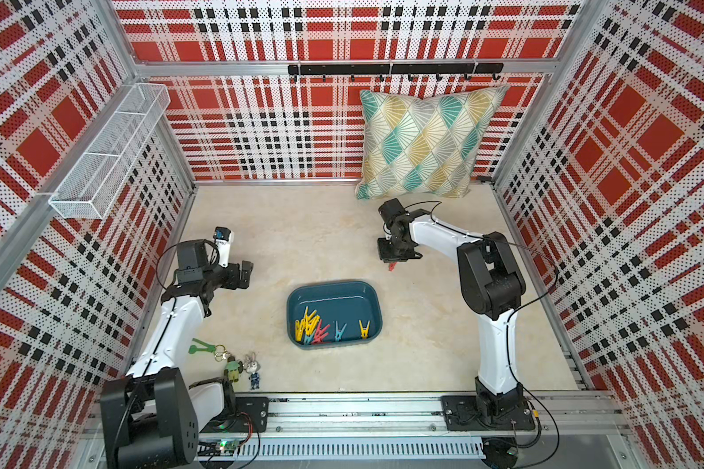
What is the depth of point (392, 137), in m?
0.95
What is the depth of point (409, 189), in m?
1.10
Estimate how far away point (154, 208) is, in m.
1.05
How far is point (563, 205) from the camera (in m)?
0.94
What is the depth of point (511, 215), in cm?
119.8
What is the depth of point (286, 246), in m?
1.06
